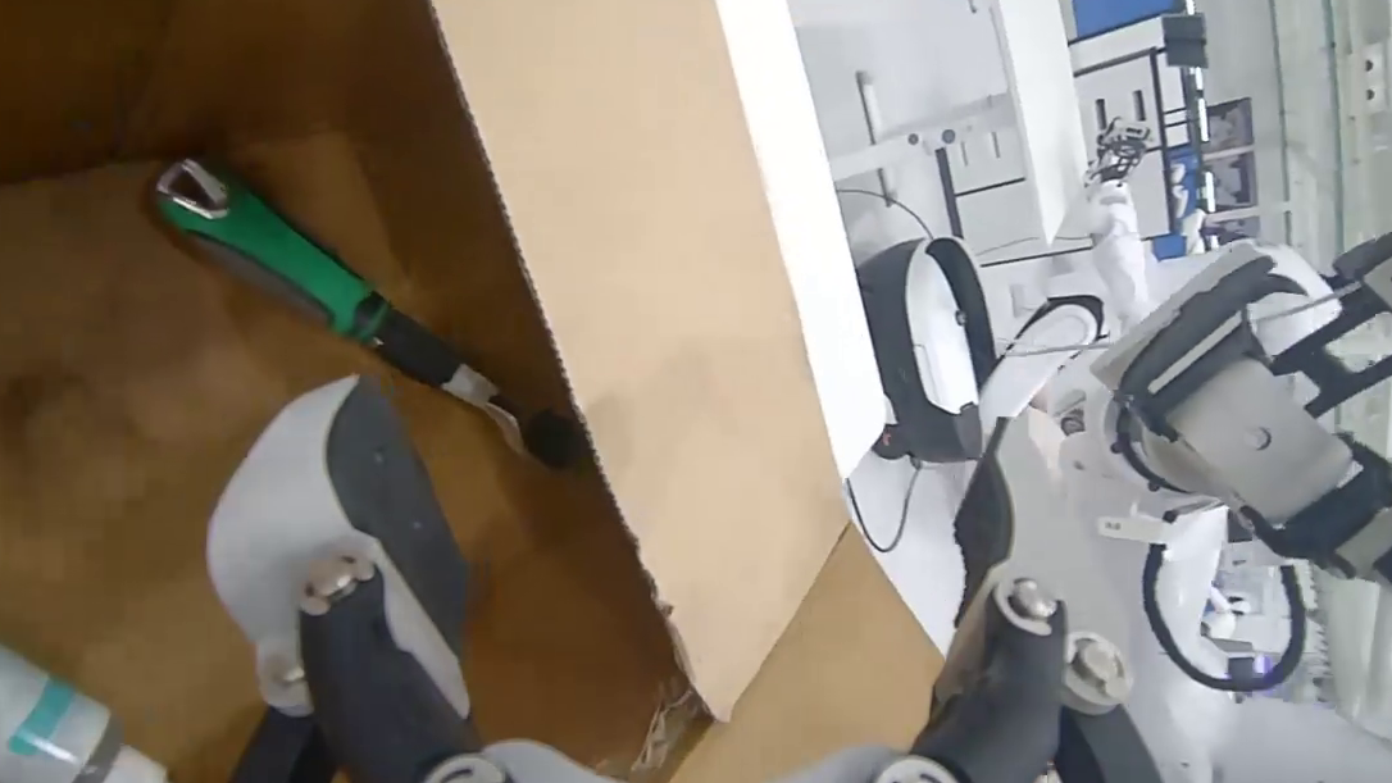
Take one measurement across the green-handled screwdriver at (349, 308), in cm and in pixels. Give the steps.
Actual size ≈ 20.2 cm
Edges: (161, 173), (567, 464)
Size in the image = √((567 - 161)² + (464 - 173)²) = 500 px
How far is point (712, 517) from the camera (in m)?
0.20
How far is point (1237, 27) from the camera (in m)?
4.54
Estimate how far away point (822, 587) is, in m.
0.24
